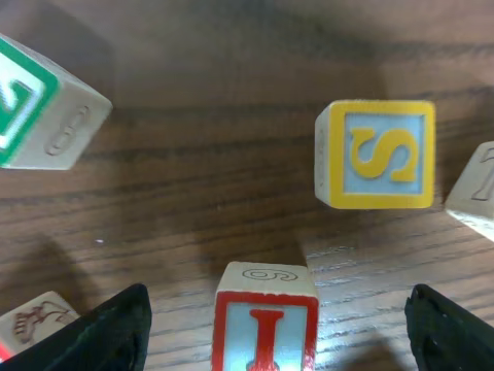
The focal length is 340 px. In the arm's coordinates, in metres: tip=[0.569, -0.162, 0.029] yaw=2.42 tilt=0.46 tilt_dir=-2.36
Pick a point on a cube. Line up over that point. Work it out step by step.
Cube: at (375, 134)
Where the gripper would land: (272, 304)
Gap right in the image ≈ 0.028 m
Gap up in the image ≈ 0.049 m
Image right, in the arm's axes = (cos(yaw), sin(yaw)) = (cos(2.42), sin(2.42)) = (-0.751, 0.661)
Image up, in the arm's axes = (-sin(yaw), cos(yaw)) = (-0.661, -0.751)
Move = gap right × image right + gap up × image up = 0.028 × (-0.751, 0.661) + 0.049 × (-0.661, -0.751) = (-0.053, -0.018) m
Target = tip + move = (0.569, -0.162) + (-0.053, -0.018) = (0.516, -0.180) m
Length of the move = √((-0.053)² + (-0.018)²) = 0.056 m
Lined up already (within 0.02 m)? 0.056 ≥ 0.02, so no
